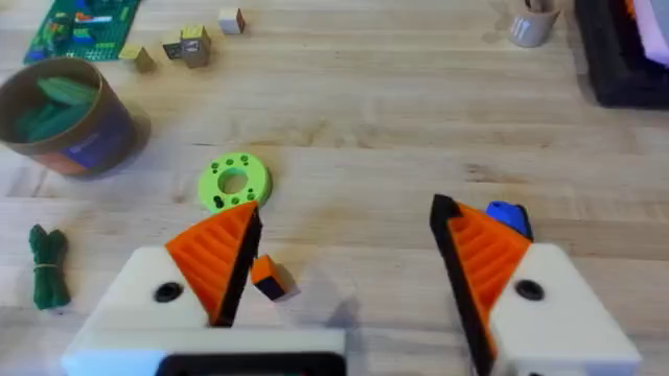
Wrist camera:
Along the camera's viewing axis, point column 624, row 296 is 41.8 cm out.
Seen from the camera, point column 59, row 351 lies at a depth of 42.6 cm.
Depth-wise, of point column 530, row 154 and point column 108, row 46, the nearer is point column 530, row 154.
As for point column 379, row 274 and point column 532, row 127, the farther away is point column 532, row 127.
